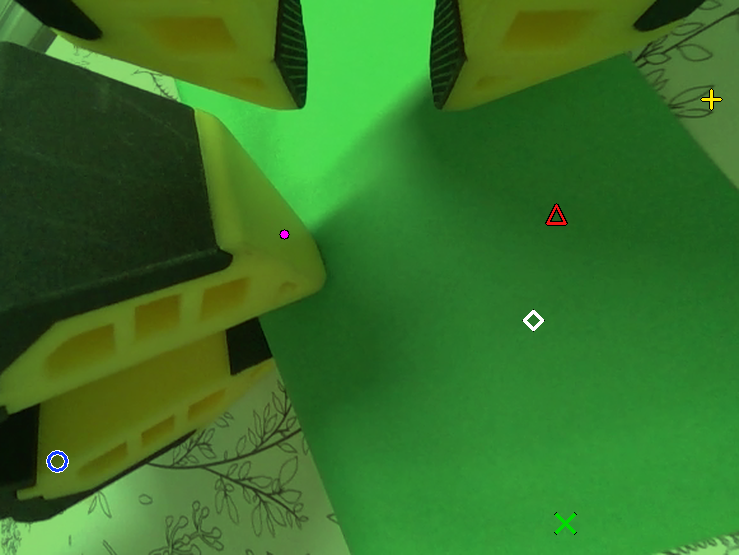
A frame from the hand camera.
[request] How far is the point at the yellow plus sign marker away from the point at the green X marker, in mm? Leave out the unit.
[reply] 78
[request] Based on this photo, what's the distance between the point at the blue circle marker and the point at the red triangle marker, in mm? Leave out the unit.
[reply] 105
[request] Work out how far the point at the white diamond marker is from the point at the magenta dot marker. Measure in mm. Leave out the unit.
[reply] 51
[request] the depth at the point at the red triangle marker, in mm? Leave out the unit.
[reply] 94
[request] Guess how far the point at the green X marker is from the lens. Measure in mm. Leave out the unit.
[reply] 89
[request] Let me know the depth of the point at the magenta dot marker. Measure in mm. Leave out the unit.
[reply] 98
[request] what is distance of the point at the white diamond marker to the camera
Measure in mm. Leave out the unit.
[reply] 95
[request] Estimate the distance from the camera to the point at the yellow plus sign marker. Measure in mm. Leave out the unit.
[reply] 81
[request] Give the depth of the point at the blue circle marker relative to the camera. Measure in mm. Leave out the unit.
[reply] 93
